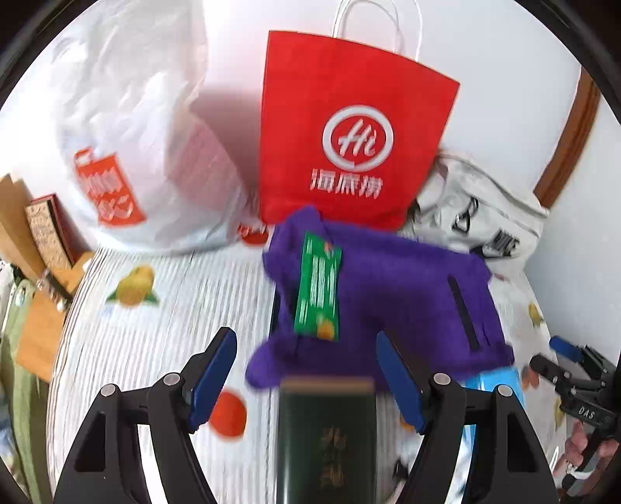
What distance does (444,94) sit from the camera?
188 mm

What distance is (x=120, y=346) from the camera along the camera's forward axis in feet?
0.67

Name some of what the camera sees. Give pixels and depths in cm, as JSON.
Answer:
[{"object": "green sachet", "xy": [318, 291], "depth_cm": 26.8}, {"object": "red paper bag", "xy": [349, 131], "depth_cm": 23.6}, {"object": "black strap", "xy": [461, 312], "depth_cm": 31.0}, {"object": "dark green box", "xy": [328, 438], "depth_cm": 14.5}, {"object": "purple towel", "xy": [388, 294], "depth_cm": 30.7}, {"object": "white plastic bag", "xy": [128, 147], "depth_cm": 14.0}]

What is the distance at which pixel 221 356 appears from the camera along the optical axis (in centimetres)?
9.3

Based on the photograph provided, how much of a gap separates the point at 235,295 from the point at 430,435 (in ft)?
0.85

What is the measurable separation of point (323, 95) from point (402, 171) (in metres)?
0.14

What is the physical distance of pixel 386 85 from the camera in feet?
0.62

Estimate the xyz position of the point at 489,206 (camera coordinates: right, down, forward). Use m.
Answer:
(0.296, -0.102, 0.294)

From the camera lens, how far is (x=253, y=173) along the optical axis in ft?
1.10

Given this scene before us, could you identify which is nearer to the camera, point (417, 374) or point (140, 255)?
point (417, 374)

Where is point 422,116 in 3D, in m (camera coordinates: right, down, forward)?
(0.137, -0.181, 0.215)

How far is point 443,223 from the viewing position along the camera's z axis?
1.094ft

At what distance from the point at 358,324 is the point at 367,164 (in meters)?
0.20

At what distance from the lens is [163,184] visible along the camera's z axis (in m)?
0.18

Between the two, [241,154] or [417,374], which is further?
[241,154]

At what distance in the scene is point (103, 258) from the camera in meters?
0.27

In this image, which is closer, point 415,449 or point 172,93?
point 172,93

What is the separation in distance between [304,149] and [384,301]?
0.704 feet
